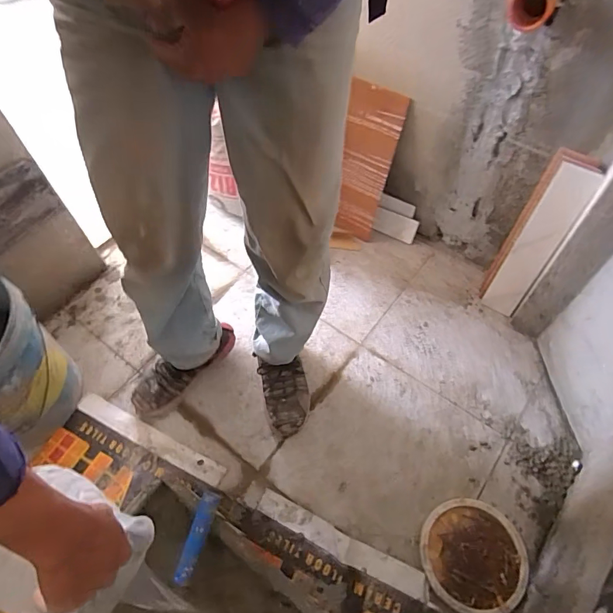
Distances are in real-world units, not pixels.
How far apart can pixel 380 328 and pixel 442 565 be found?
54.2 centimetres

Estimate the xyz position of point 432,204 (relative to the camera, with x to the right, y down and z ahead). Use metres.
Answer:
(0.346, -0.276, 1.144)

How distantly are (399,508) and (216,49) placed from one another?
83.6cm

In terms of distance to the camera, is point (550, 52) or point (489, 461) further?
point (489, 461)

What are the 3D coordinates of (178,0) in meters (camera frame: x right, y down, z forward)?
(-0.121, -0.288, 0.403)

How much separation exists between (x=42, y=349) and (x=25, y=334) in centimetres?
7.0

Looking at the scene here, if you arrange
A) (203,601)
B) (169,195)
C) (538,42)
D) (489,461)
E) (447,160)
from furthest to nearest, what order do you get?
(447,160) > (489,461) > (538,42) > (203,601) > (169,195)

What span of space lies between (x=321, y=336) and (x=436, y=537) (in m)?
0.514

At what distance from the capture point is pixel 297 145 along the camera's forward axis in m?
0.536

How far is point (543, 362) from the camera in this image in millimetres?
995

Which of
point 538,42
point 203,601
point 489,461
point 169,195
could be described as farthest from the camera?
point 489,461

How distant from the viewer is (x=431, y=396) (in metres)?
0.970

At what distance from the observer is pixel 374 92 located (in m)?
1.001

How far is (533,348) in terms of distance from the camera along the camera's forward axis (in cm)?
102.0

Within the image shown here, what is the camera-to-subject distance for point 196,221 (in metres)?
0.641

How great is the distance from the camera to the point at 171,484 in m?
0.761

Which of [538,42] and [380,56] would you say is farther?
[380,56]

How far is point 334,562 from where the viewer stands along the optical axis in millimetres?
762

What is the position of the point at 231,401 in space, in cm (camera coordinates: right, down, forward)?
(-17.8, 22.9, 96.7)

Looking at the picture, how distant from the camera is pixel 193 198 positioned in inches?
24.12

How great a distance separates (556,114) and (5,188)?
1.115 meters

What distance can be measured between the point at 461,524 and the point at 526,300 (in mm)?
543

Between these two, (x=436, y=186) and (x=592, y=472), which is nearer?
(x=592, y=472)
